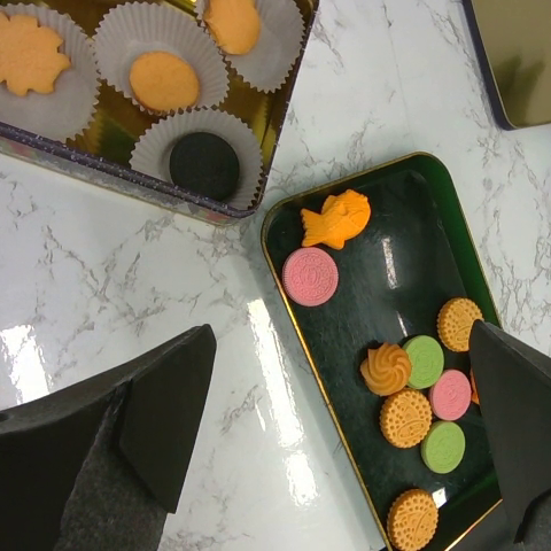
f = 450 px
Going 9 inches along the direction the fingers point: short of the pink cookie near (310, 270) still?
No.

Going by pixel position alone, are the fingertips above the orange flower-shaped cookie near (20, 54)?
No.

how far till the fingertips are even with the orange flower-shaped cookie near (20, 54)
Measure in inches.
6.7 inches.

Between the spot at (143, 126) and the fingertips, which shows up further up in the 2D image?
The spot at (143, 126).

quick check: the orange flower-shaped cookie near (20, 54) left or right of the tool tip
Left.

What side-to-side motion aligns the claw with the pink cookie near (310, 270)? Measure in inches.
0.9 inches to the left.

